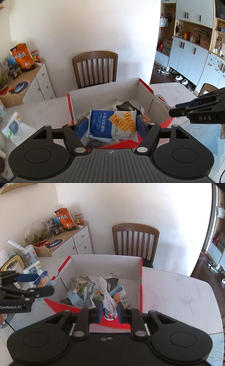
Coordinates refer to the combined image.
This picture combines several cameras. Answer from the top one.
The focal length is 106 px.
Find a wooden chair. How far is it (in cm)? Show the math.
Location: (95, 68)
Edge pixels: (74, 72), (117, 63)
Apparent size = sqrt((117 - 74)^2 + (72 - 63)^2) = 44 px
True size: about 44.0 cm
Distance = focal length * true size / apparent size = 106 * 44.0 / 44 = 106.0 cm
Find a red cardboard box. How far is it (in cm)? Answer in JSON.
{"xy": [104, 90], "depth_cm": 37.5}
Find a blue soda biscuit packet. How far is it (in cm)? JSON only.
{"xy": [112, 124], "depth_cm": 13.8}
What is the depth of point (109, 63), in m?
1.054
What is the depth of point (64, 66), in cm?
97.4
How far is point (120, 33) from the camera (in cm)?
94.3
